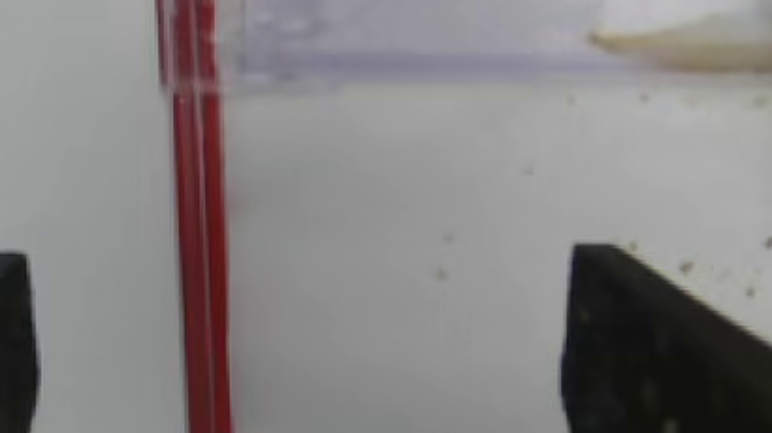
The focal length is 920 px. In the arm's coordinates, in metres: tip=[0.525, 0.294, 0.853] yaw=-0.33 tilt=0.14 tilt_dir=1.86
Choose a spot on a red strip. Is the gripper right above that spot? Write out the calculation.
Red strip: pixel (193, 147)
Going straight down, the gripper lands at: (324, 131)
Offset right in the image: about -0.029 m
Offset up in the image: about -0.005 m
Image right, in the arm's axes = (cos(yaw), sin(yaw)) = (cos(-0.33), sin(-0.33)) = (0.946, -0.324)
Image up, in the arm's axes = (-sin(yaw), cos(yaw)) = (0.324, 0.946)
Move = offset right * image right + offset up * image up = -0.029 * (0.946, -0.324) + (-0.005) * (0.324, 0.946) = (-0.029, 0.005) m
Goal = tip + move = (0.525, 0.294) + (-0.029, 0.005) = (0.496, 0.299) m
Distance to move = sqrt((-0.029)^2 + 0.005^2) = 0.029 m
Lined up (within 0.02 m)? 0.029 >= 0.02, so no
